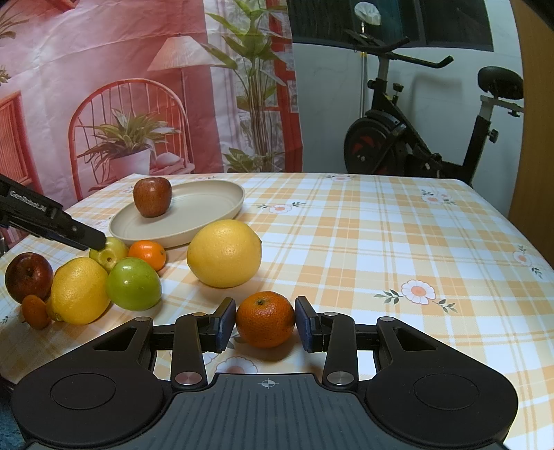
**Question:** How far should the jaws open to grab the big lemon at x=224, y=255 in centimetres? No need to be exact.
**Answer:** 6

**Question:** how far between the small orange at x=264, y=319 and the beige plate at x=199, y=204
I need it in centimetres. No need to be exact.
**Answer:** 29

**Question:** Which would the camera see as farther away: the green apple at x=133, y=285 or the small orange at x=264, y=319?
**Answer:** green apple

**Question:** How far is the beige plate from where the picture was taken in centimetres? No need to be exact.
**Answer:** 39

